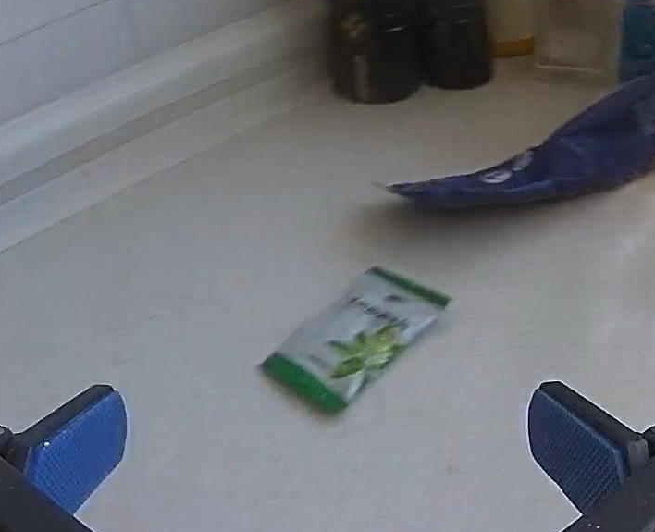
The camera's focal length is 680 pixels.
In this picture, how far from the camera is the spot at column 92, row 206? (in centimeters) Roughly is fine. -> 42 centimeters
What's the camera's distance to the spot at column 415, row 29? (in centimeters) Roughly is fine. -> 44 centimeters
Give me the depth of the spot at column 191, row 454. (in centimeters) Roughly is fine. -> 28 centimeters
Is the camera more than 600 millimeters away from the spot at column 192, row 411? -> no
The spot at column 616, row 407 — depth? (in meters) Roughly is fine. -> 0.27 meters
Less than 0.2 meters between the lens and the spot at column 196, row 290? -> no
